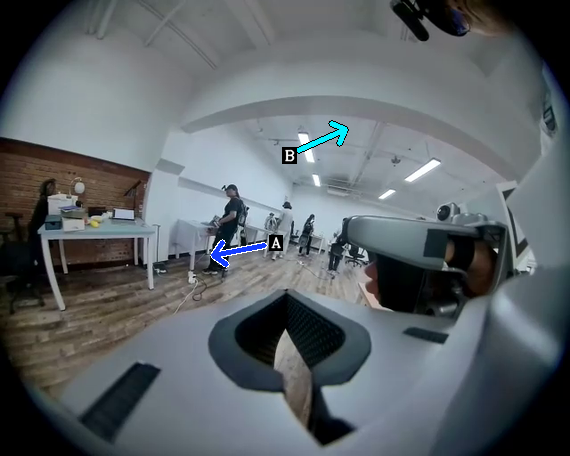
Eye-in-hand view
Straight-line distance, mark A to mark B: 3.43 meters.
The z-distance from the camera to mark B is 2.26 meters.
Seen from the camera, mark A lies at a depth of 1.97 meters.
